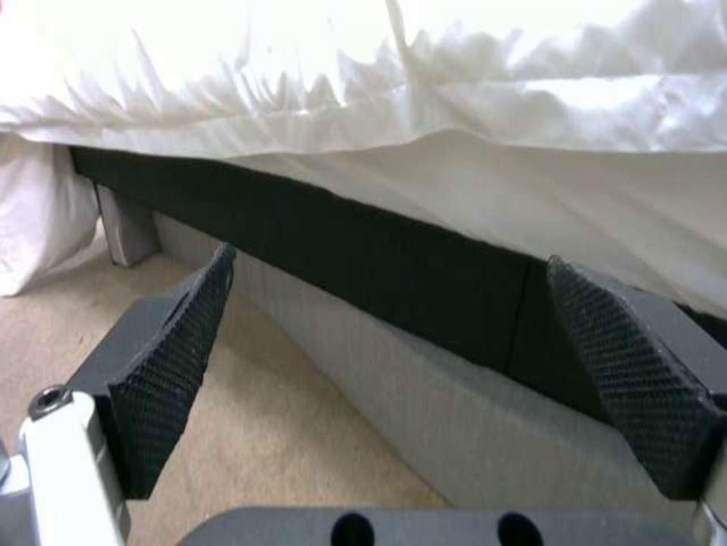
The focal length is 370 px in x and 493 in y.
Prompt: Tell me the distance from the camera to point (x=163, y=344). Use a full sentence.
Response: Relative to the camera, point (x=163, y=344) sits at a depth of 8.3 centimeters.

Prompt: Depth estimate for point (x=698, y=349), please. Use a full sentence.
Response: The estimated depth of point (x=698, y=349) from the camera is 7.8 centimeters.

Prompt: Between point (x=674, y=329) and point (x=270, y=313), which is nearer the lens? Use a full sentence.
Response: Comparing how far point (x=270, y=313) and point (x=674, y=329) are from the camera, the nearer is point (x=674, y=329).

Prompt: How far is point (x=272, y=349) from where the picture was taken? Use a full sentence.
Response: Point (x=272, y=349) is at a depth of 72.2 centimeters.

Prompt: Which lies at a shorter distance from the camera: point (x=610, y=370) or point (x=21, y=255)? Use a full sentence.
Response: Of point (x=21, y=255) and point (x=610, y=370), the one nearer the lens is point (x=610, y=370).

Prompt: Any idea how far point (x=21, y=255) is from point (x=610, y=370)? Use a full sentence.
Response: Measured in 3D, the distance from point (x=21, y=255) to point (x=610, y=370) is 108.3 centimeters.

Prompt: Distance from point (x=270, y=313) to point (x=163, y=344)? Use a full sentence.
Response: The actual distance between point (x=163, y=344) and point (x=270, y=313) is close to 69.7 centimeters.

